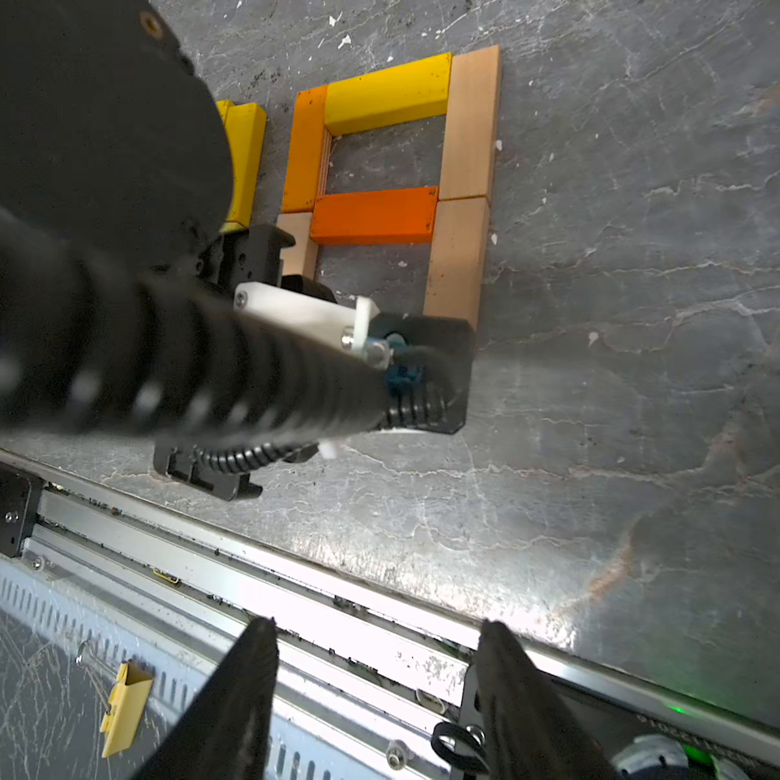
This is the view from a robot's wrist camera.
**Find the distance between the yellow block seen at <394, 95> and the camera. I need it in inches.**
11.3 in

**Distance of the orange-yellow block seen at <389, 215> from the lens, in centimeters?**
27.8 cm

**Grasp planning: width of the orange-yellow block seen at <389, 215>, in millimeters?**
33 mm

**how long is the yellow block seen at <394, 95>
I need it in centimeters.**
8.8 cm

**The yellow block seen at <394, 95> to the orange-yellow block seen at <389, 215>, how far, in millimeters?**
78 mm

